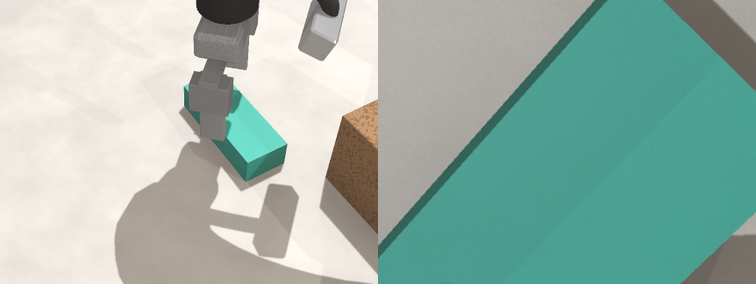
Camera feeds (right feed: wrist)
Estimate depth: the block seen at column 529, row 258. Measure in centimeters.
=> 14.0 centimetres
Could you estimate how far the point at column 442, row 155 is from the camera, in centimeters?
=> 16.7 centimetres
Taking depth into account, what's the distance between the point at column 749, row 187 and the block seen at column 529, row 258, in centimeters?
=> 4.3 centimetres
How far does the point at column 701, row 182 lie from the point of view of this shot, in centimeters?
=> 13.5 centimetres
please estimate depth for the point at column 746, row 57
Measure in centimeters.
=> 15.9 centimetres
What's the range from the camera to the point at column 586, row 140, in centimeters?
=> 13.4 centimetres
